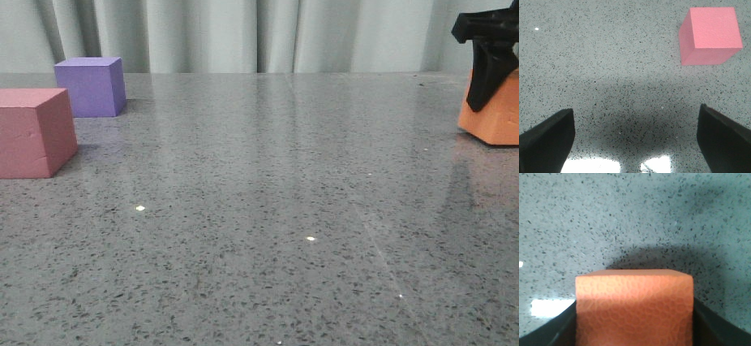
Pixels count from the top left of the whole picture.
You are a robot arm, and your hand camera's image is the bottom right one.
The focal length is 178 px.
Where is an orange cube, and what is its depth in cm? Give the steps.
Position in the image: (633, 306)
Endpoints: (576, 307), (693, 307)
Size in the image = 693 - 576 = 117 px
Real size ~ 5.9 cm
Distance from the camera = focal length * real size / size in the image = 178 * 5.9 / 117 = 9.0 cm
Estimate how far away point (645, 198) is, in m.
0.158
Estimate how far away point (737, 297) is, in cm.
15.2
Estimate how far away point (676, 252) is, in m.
0.155
